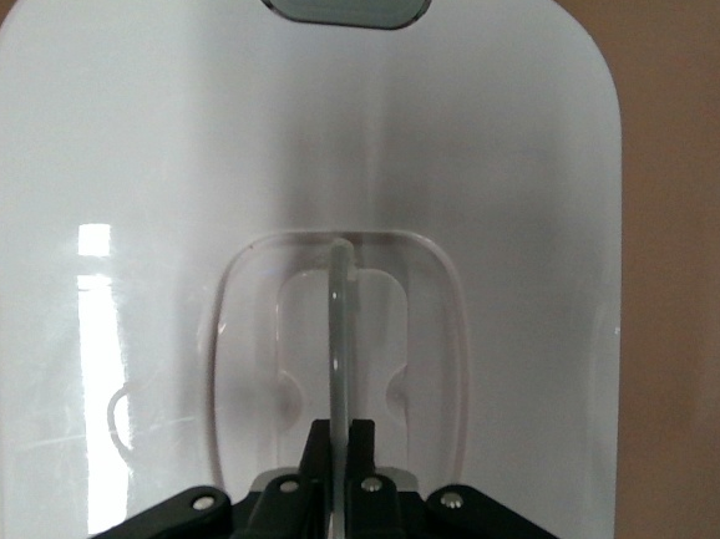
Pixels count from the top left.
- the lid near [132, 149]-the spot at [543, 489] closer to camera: lid near [132, 149]
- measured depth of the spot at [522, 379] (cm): 21.1
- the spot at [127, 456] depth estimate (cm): 18.4
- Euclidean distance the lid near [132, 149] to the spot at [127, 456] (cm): 11.6
